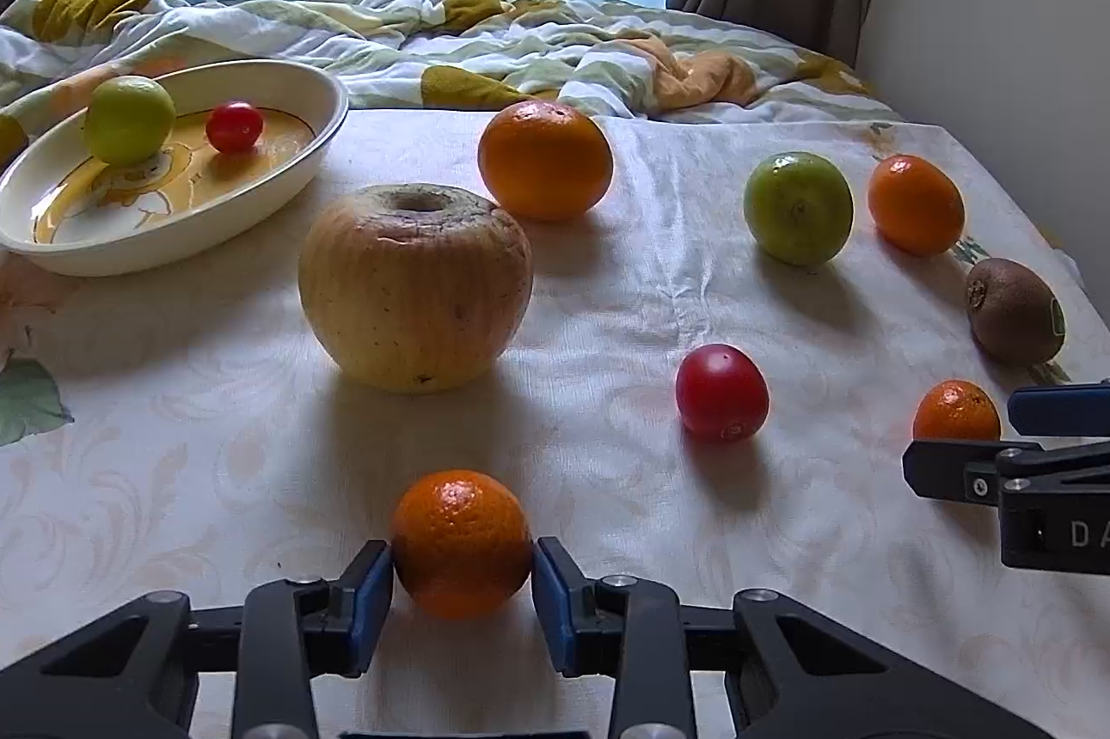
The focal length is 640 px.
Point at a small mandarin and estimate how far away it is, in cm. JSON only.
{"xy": [462, 543], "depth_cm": 13.5}
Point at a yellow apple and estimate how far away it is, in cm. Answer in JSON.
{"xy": [417, 288], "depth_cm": 16.6}
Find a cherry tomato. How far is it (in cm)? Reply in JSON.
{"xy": [234, 126], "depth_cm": 28.9}
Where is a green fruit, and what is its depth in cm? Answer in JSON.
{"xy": [129, 120], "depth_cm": 28.1}
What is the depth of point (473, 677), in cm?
15.0
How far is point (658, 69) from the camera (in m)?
0.749
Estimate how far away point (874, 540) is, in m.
0.169
